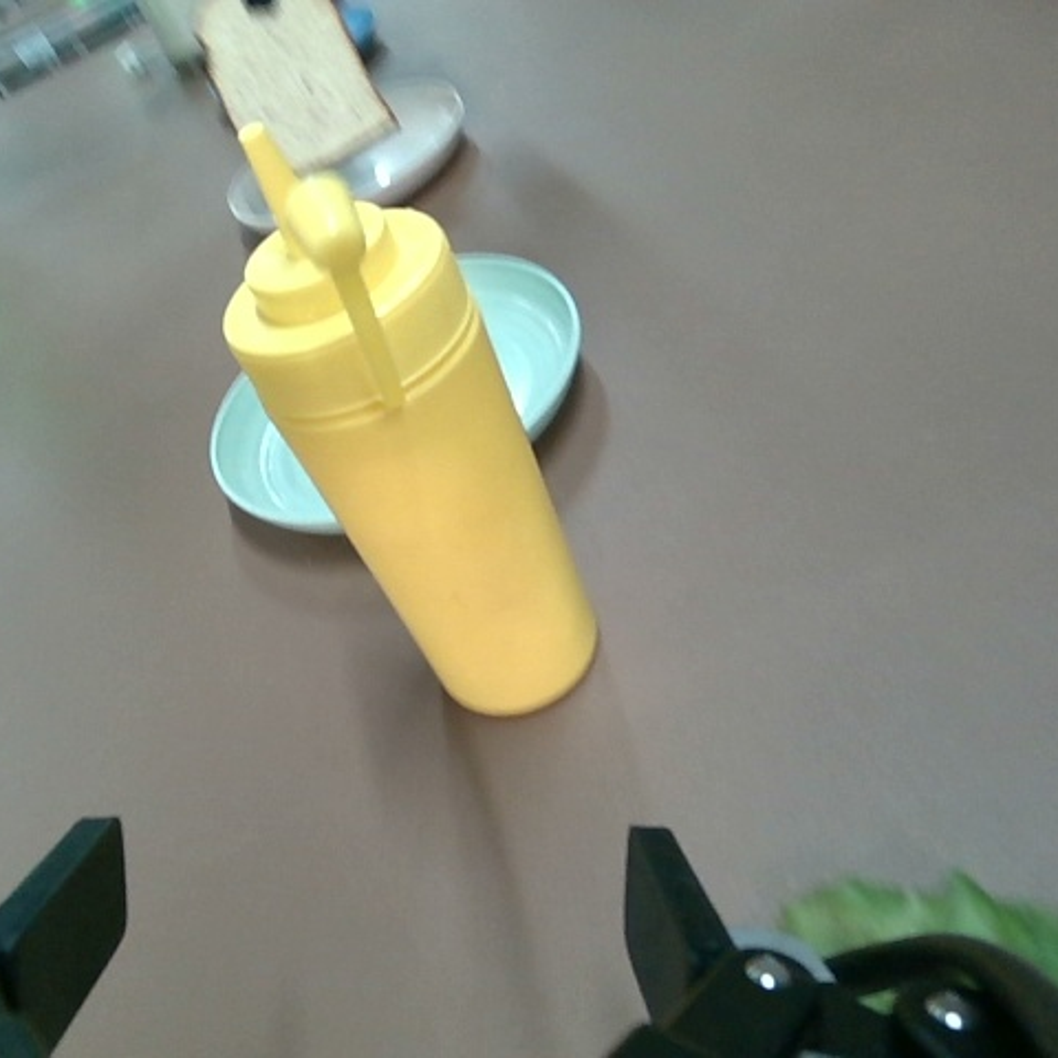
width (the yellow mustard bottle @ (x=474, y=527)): 5.6 centimeters.
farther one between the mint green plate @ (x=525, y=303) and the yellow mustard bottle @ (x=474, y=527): The mint green plate.
